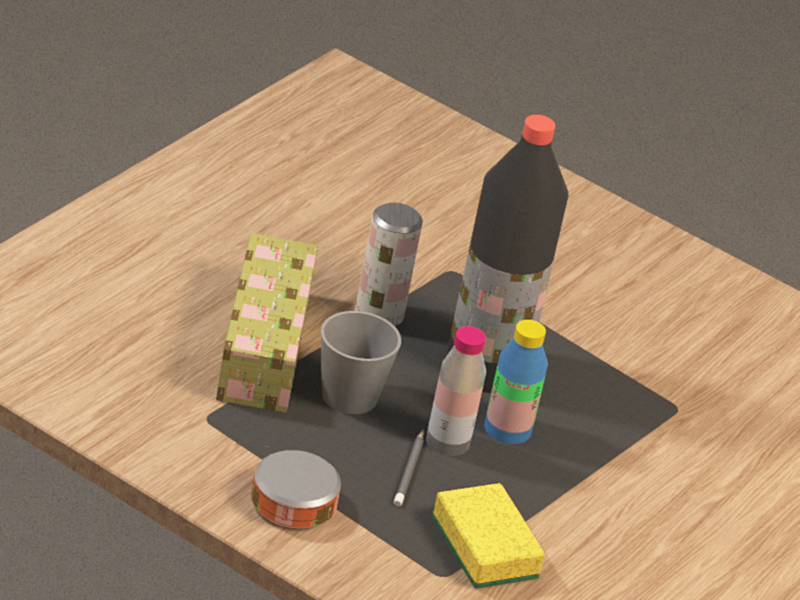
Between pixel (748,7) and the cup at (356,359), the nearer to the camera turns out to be the cup at (356,359).
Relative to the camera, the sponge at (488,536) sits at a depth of 2.9 m.
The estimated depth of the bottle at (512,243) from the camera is 3.0 m.
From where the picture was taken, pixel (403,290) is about 3.2 m away.
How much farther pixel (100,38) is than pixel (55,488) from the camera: 1.0 m.
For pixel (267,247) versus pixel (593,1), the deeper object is pixel (593,1).
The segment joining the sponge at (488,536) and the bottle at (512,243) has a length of 0.3 m.
